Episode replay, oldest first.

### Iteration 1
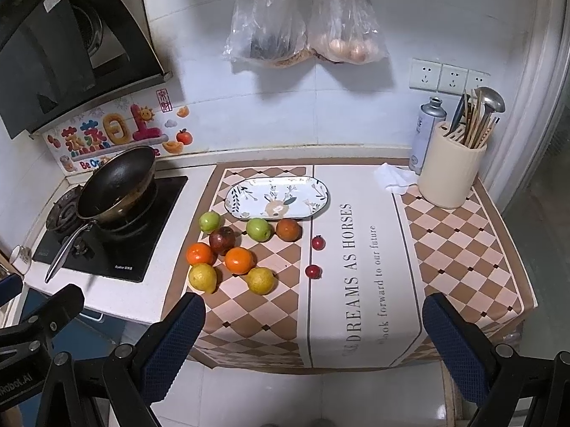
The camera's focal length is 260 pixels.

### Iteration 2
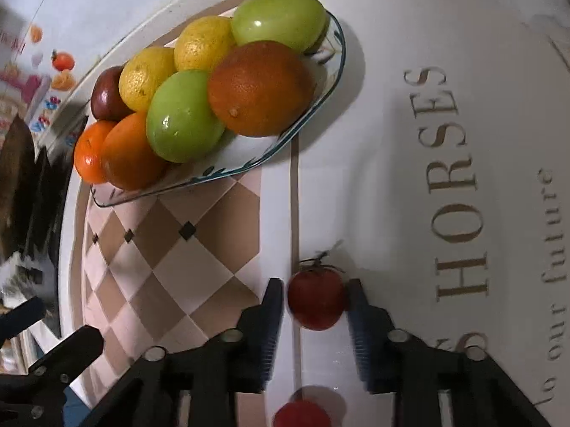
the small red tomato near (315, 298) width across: 27 millimeters
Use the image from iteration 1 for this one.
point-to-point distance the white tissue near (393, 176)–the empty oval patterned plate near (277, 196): 336 millimeters
